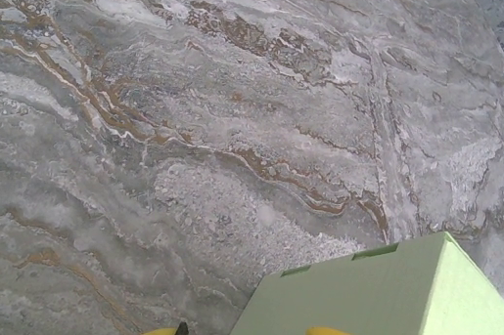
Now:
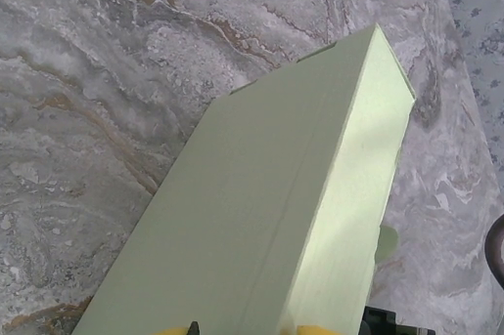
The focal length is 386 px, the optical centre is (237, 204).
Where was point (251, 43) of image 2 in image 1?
[279, 169]
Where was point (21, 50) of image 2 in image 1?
[11, 206]
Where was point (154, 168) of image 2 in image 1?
[149, 324]
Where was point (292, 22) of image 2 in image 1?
[330, 141]
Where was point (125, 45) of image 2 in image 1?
[129, 188]
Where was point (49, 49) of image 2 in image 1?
[42, 202]
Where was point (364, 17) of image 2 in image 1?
[420, 124]
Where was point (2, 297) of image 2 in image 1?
out of view
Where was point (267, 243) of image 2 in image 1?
out of view
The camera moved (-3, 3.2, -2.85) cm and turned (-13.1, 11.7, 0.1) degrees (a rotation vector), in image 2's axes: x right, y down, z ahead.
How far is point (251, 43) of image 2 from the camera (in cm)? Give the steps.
Match in image 1: (279, 169)
Lens distortion: small
With the camera's turn undone = (279, 169) rotated by (13.1, -11.7, -0.1) degrees = (200, 76)
Disparity in x = 200 - 251 = -51 px
Pixels from centre = 200 - 237 = -37 px
Depth = (focal length * move right - pixels from centre * move ahead) / disparity = (386 * (-3) - (-37) * (-2.85)) / (-51) = (-1158 - 105.45) / (-51) = -1263.45 / (-51) = 24.8 cm
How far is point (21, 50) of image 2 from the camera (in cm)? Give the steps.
Match in image 1: (11, 206)
Lens distortion: small
With the camera's turn undone = (11, 206) rotated by (13.1, -11.7, -0.1) degrees = (-120, 109)
Disparity in x = -120 - 21 = -141 px
Pixels from centre = -120 - 237 = -357 px
Depth = (focal length * move right - pixels from centre * move ahead) / disparity = (386 * (-3) - (-357) * (-2.85)) / (-141) = (-1158 - 1017.45) / (-141) = -2175.45 / (-141) = 15.4 cm
